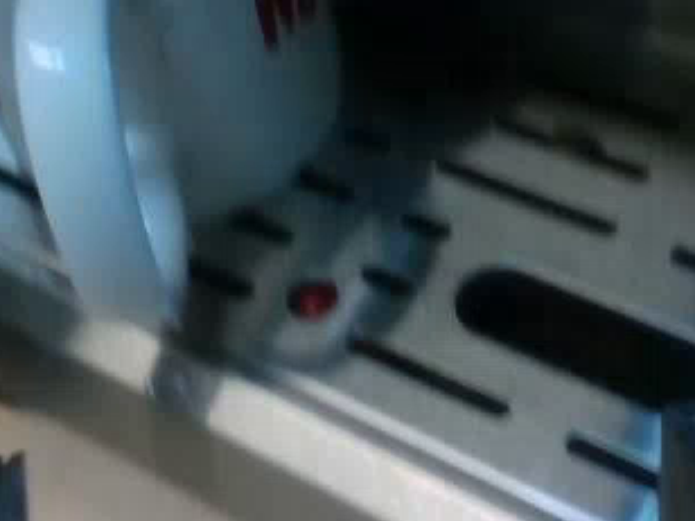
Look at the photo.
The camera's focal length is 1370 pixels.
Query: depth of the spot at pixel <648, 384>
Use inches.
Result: 10.7in.
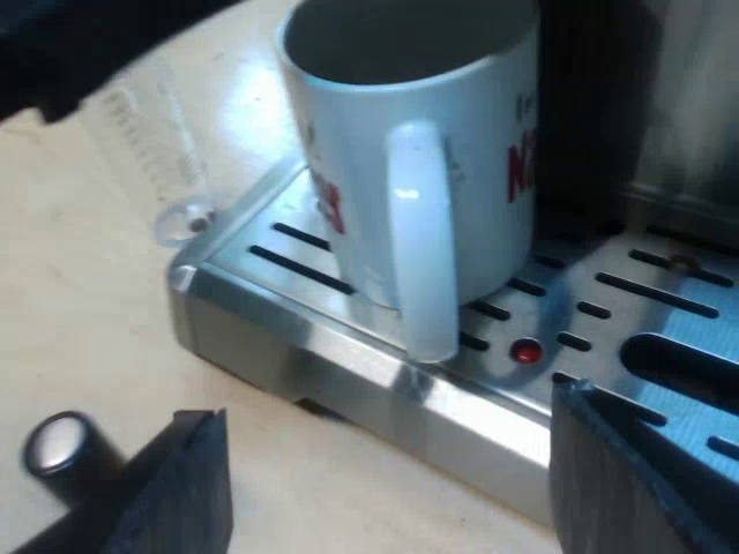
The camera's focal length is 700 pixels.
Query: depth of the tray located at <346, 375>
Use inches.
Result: 10.1in.
